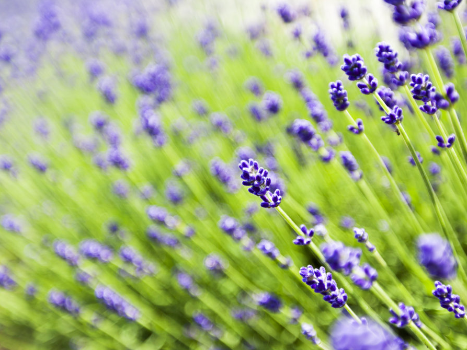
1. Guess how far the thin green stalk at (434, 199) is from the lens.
Its depth is about 0.290 m.
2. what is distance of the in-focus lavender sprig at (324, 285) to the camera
0.257 m, roughly.
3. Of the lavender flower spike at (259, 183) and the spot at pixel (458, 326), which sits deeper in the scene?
Looks like the spot at pixel (458, 326).
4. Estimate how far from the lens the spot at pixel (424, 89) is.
I'd estimate 0.258 m.
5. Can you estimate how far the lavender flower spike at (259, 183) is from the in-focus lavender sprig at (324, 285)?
0.062 m or so.
